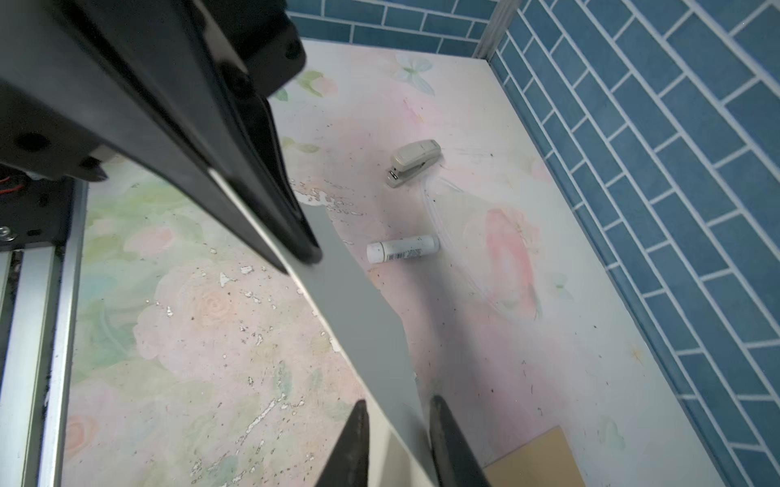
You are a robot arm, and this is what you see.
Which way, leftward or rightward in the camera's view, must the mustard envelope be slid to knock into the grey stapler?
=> leftward
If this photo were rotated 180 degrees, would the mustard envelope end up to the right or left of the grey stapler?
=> left
